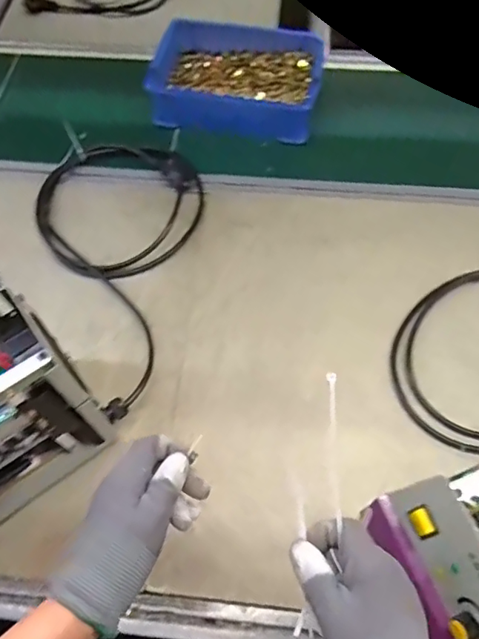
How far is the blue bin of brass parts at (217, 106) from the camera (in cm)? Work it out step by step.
Endpoints: (148, 68), (319, 92)
Real size ≈ 32.0 cm
Size in the image = √((319 − 148)² + (92 − 68)²) = 173 px
Focal length ≈ 510 px
Depth = focal length × real size ÷ size in the image = 510 × 32.0 ÷ 173 = 94.3 cm
